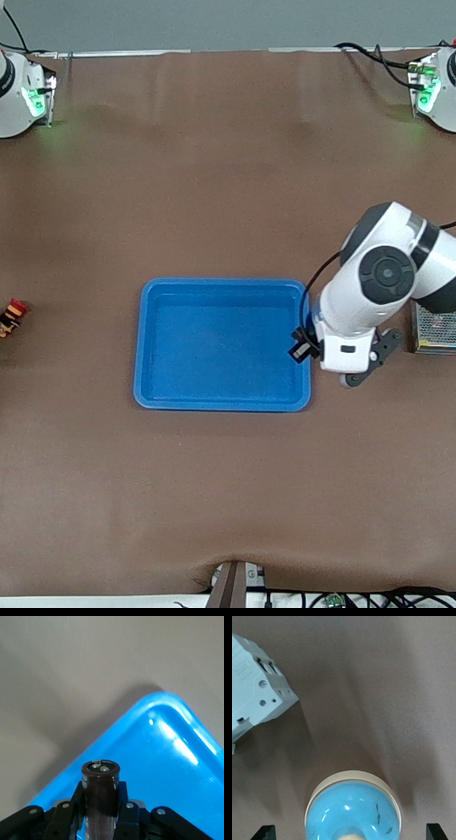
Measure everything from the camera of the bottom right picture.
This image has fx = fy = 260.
The separation between the fingertips and the bell near column 354, row 831 measures 25 millimeters.
